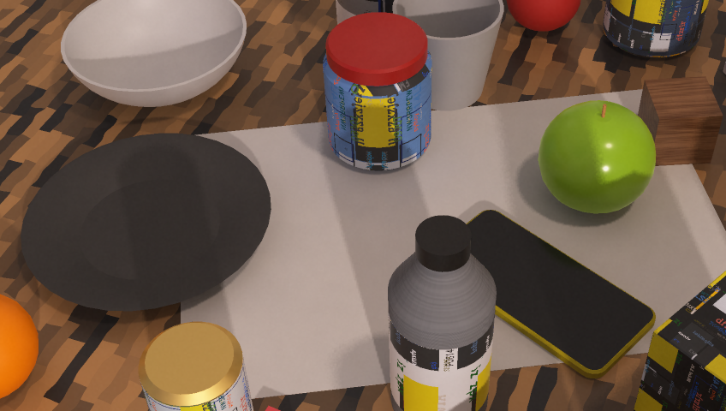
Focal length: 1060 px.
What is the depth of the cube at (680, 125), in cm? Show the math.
Physical span: about 6.6 cm
Edge pixels: (678, 78), (683, 164)
Apparent span = sqrt((683 - 678)^2 + (164 - 78)^2) = 86 px
Depth = focal length * physical span / apparent span = 1060 * 6.6 / 86 = 81.3 cm
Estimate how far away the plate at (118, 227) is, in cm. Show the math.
Physical span: about 18.1 cm
Edge pixels: (22, 252), (268, 191)
Apparent span = sqrt((268 - 22)^2 + (252 - 191)^2) = 253 px
Depth = focal length * physical span / apparent span = 1060 * 18.1 / 253 = 75.8 cm
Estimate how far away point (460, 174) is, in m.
0.816
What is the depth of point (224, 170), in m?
0.811
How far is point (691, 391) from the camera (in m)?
0.556
